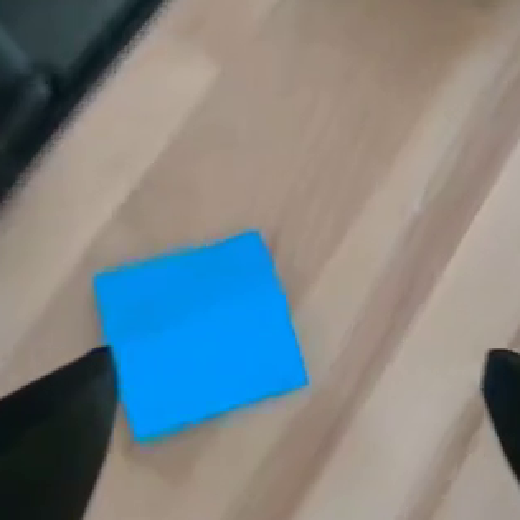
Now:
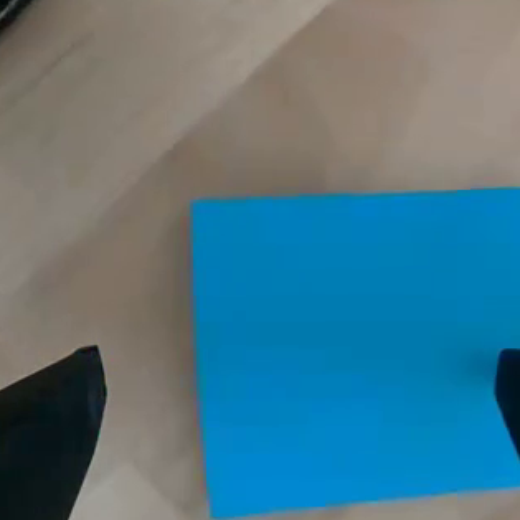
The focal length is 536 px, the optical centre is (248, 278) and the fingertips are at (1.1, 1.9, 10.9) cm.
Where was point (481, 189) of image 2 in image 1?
[235, 236]
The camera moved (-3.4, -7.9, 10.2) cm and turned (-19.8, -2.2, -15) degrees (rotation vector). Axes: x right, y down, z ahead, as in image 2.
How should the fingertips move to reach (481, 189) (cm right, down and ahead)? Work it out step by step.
In image 1: (235, 236)
Lens distortion: small
Without the rotation = (235, 236) rotated by (19.8, 2.2, 15) degrees = (294, 39)
Disparity in x = 294 - 481 = -187 px
Pixels from centre = 294 - 248 = 46 px
Depth = (focal length * move right - pixels from centre * move ahead) / disparity = (536 * (-3.4) - 46 * 10.2) / (-187) = (-1822.4 - 469.2) / (-187) = -2291.6 / (-187) = 12.3 cm
Right of the camera = (x - centre x) * depth / focal length = (481 - 248) * 12.3 / 536 = 5.3 cm
Down from the camera = (y - centre y) * depth / focal length = (189 - 278) * 12.3 / 536 = -2.0 cm
Offset = (right, down, depth) - fingertips = (5.3, -2.0, 12.3) - (1.1, 1.9, 10.9) = (4.2, -3.9, 1.4) cm
Would closing now pinch that exact spot? no
